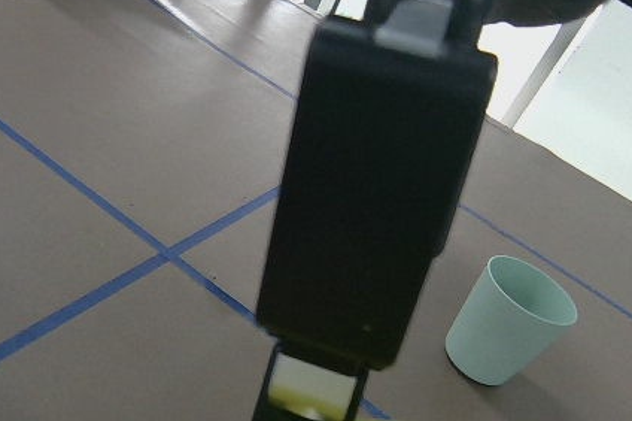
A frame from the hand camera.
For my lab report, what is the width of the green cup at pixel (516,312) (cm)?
Somewhere near 6.8cm.
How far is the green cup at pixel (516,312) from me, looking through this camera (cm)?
About 50.6cm.
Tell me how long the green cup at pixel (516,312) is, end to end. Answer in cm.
It measures roughly 10.2cm.
